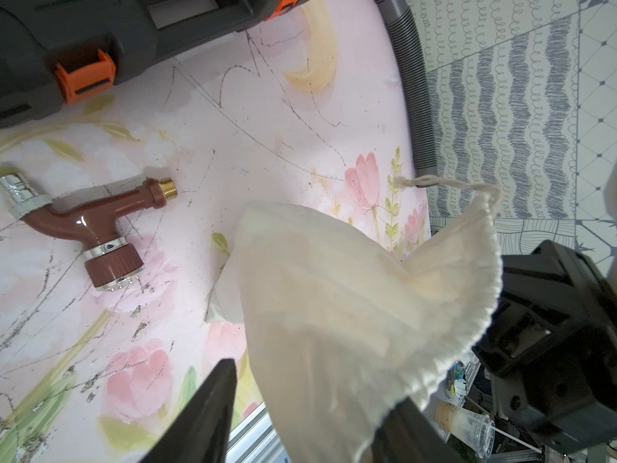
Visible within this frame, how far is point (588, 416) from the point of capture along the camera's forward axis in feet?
0.434

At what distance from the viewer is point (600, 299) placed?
15.2 cm

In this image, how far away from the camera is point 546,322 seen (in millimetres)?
146

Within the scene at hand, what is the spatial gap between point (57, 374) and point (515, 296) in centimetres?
34.4

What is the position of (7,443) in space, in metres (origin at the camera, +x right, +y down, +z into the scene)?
(-0.234, 0.154, 0.196)

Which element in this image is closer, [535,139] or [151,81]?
[151,81]

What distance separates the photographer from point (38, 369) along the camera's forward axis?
20.6cm

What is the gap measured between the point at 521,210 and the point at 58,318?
0.809 meters

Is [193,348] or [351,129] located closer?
[193,348]

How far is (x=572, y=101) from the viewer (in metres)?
0.498

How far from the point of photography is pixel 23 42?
13.7cm

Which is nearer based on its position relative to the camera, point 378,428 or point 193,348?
point 378,428

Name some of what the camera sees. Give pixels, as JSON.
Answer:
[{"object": "soil bag", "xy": [335, 300]}, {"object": "thin white cord", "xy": [450, 185]}]

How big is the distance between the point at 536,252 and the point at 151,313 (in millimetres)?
332

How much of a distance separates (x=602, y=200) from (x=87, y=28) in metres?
0.789

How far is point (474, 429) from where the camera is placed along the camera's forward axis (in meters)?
0.700

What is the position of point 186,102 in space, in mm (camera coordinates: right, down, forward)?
(-131, -129, 271)

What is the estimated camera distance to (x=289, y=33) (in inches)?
14.05
